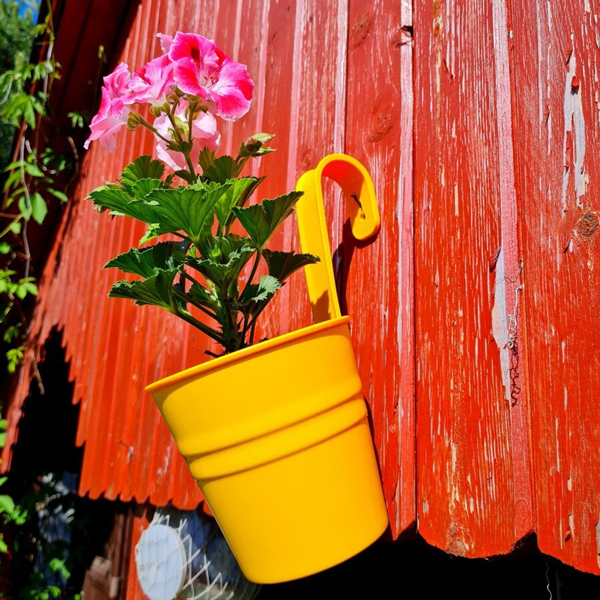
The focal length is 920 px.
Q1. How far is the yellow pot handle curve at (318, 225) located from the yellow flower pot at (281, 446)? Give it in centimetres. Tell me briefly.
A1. My estimate is 15.6 centimeters.

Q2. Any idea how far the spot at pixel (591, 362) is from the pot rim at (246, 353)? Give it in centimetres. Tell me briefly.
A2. ~19.2 centimeters

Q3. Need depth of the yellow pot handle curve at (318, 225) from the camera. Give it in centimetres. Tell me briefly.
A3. About 61.1 centimeters.

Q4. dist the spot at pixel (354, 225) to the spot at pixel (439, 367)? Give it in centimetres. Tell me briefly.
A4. Straight line: 14.6 centimeters.

